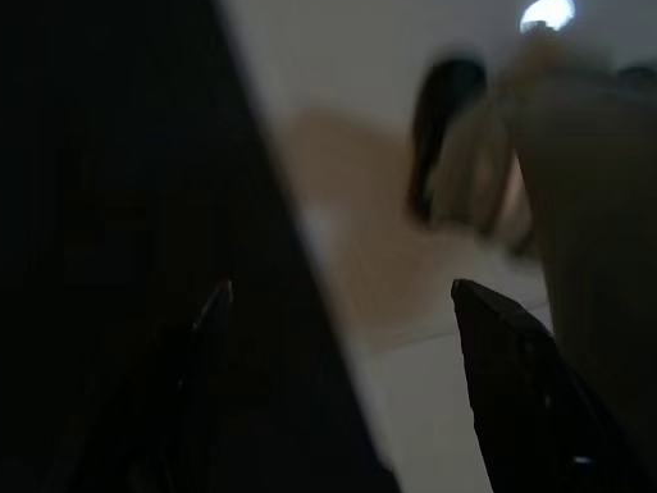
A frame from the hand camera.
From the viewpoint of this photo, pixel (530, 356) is 82 millimeters away.
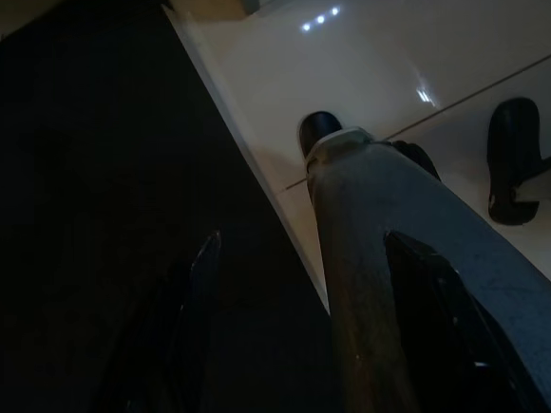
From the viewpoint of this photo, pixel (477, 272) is 116 millimeters away.
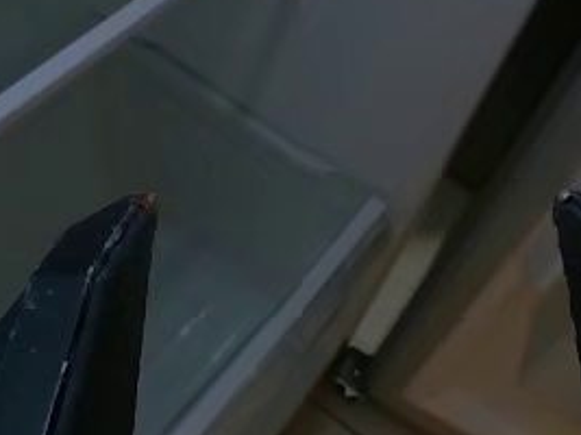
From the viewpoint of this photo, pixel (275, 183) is 615 millimeters away.
